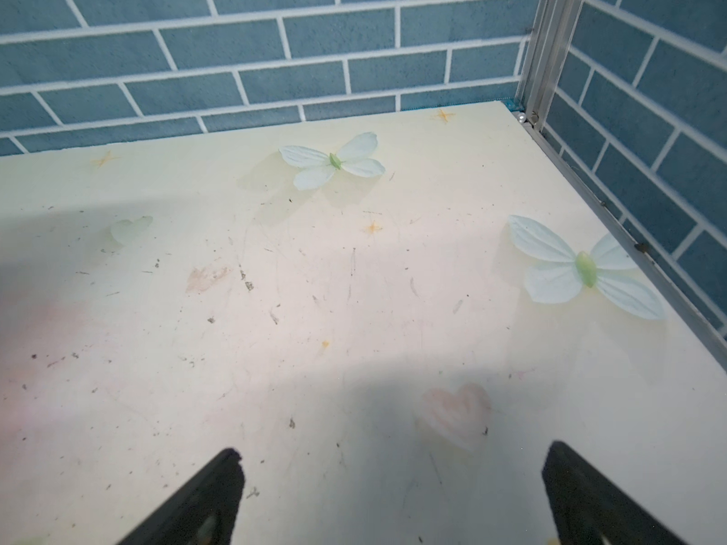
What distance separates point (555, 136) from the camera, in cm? ~38.1 cm
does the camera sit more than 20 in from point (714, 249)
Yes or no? No
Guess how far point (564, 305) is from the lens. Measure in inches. ~7.6 in
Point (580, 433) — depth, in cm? ~14.6 cm
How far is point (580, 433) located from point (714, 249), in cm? ~19.5 cm
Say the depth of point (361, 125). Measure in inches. ~14.4 in
